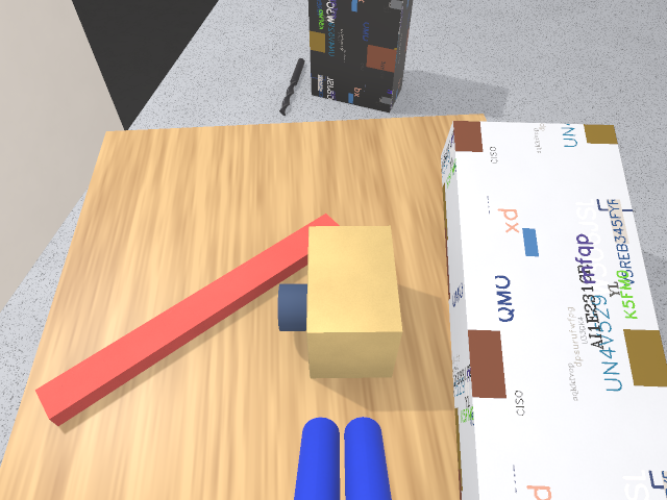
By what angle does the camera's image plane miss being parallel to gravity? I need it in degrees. 52°
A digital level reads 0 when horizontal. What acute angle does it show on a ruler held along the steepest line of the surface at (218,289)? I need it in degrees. 0°
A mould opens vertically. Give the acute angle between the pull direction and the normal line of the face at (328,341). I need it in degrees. 90°
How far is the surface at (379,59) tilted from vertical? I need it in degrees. 0°
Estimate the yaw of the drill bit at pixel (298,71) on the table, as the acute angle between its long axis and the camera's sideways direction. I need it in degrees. 81°
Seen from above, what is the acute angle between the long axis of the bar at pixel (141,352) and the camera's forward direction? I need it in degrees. 50°
